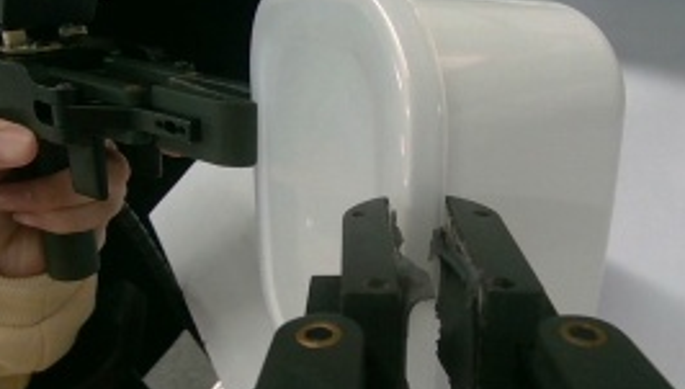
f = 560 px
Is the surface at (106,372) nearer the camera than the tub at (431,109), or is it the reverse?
tub at (431,109)
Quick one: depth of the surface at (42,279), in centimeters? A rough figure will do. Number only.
29
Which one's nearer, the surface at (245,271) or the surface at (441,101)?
surface at (441,101)
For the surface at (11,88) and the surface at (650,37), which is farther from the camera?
surface at (650,37)
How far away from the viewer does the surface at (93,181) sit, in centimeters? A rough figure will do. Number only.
21
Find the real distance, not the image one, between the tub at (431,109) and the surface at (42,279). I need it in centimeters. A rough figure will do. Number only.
26
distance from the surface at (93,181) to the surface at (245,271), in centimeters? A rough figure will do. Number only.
16
